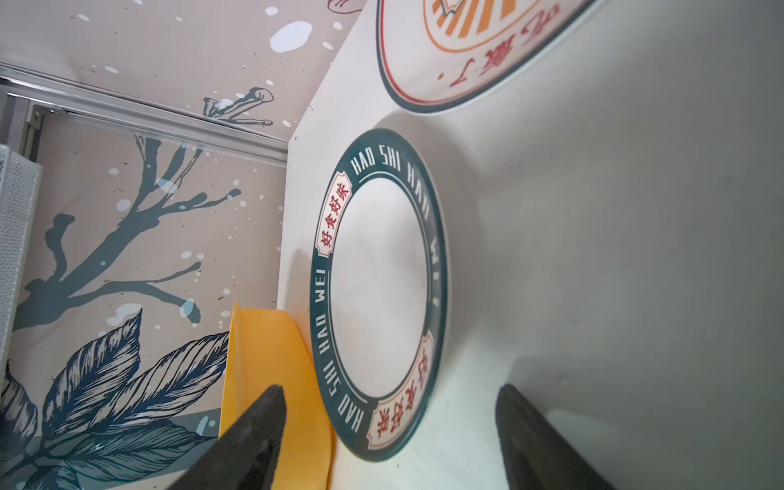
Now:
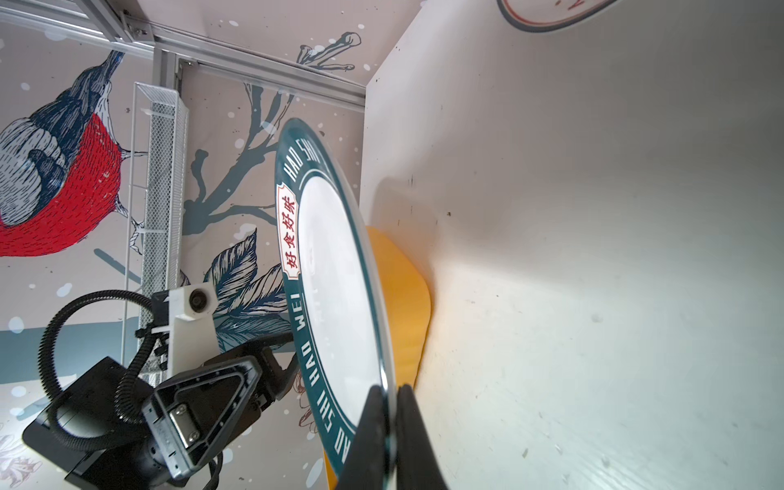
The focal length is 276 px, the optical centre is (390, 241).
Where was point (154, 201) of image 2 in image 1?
out of view
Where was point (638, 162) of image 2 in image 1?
[557, 322]
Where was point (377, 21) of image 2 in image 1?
[287, 79]
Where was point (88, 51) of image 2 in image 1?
out of view
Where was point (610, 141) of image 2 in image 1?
[517, 276]
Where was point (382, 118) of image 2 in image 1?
[299, 179]
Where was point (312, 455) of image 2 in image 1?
out of view
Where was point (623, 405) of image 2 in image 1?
out of view
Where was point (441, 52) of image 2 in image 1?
[344, 118]
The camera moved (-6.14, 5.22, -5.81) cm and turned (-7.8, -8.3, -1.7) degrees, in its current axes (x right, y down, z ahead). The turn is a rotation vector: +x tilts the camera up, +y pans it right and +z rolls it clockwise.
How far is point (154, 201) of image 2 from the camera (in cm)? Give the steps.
Match in image 1: out of view, so can't triangulate
Depth by eye ≈ 46.4 cm
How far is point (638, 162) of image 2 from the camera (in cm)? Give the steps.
Match in image 1: (557, 322)
Lens distortion: small
With the camera's turn undone = (557, 322) rotated by (7.8, 8.3, 1.7) degrees = (608, 295)
Disparity in y = 295 - 162 = 133 px
Pixels from centre = 295 - 241 = 54 px
Depth = (focal length * move down - pixels from centre * move ahead) / disparity = (276 * 5.22 - 54 * (-5.81)) / 133 = (1440.72 - (-313.74)) / 133 = 1754.46 / 133 = 13.2 cm
